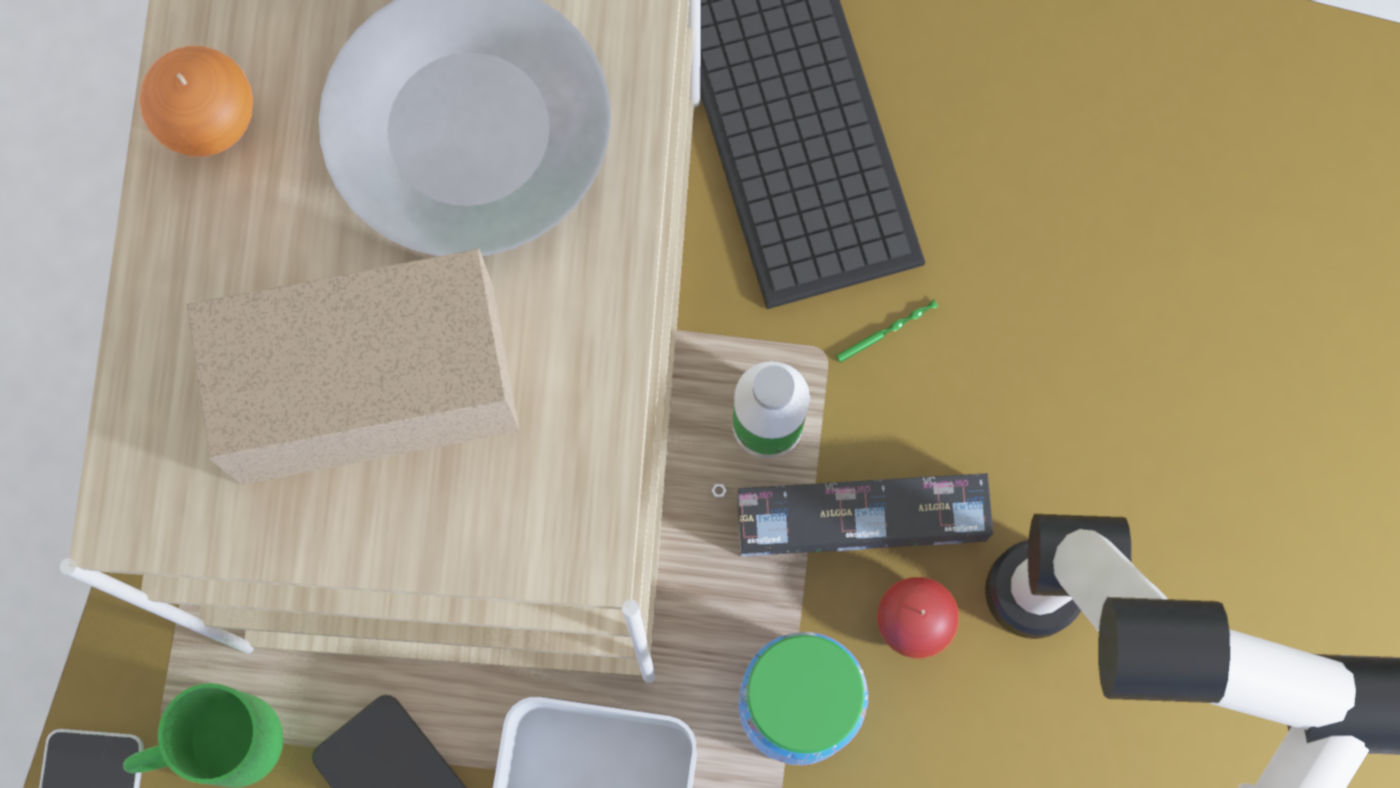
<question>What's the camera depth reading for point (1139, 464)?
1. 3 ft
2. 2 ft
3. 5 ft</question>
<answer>3. 5 ft</answer>
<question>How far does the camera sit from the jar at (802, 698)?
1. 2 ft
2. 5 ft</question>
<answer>2. 5 ft</answer>
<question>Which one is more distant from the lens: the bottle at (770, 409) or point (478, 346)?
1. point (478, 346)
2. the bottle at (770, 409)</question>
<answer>2. the bottle at (770, 409)</answer>
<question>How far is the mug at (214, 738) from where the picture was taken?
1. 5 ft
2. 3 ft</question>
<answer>1. 5 ft</answer>
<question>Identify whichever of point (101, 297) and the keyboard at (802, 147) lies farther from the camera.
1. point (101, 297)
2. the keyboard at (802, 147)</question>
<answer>1. point (101, 297)</answer>
